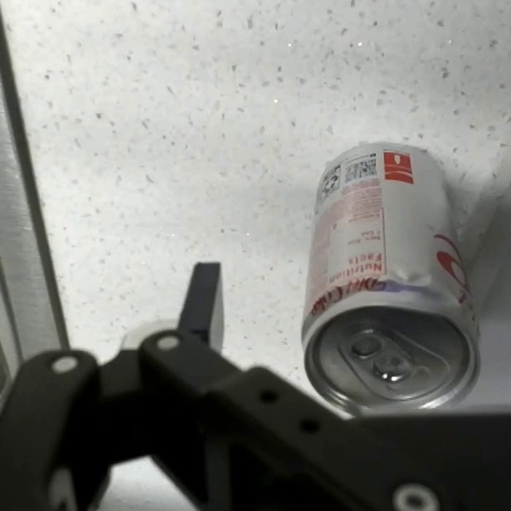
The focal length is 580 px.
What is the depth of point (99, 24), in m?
0.24
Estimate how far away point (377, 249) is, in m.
0.19
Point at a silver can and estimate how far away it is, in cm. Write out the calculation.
Pixel: (390, 325)
Endpoints: (308, 282), (463, 271)
Size in pixels = √((463 − 308)² + (282 − 271)²) = 155 px
True size ≈ 5.1 cm
Distance from the camera = focal length × true size ÷ size in pixels = 580 × 5.1 ÷ 155 = 19.1 cm
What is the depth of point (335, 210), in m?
0.22
